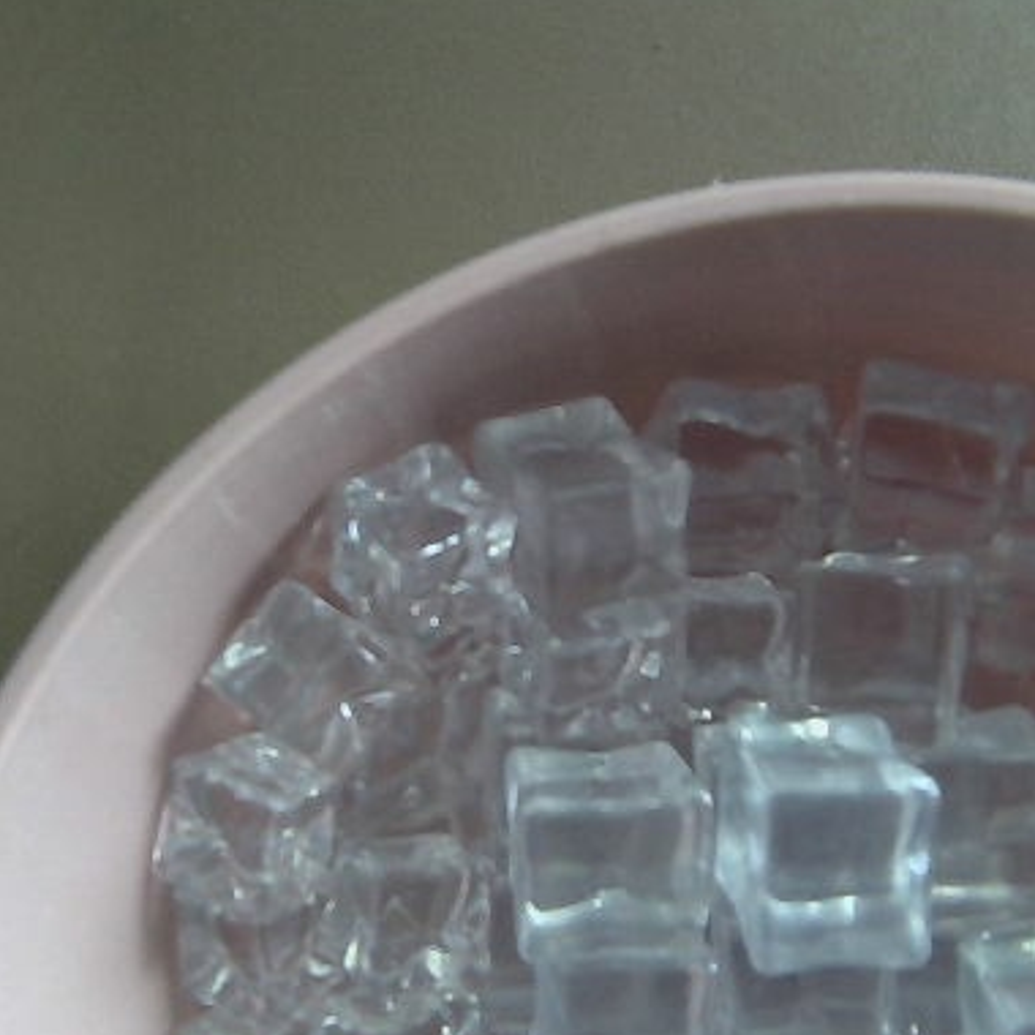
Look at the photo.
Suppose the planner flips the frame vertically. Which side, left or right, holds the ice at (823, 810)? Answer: right
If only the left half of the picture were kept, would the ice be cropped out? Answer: yes
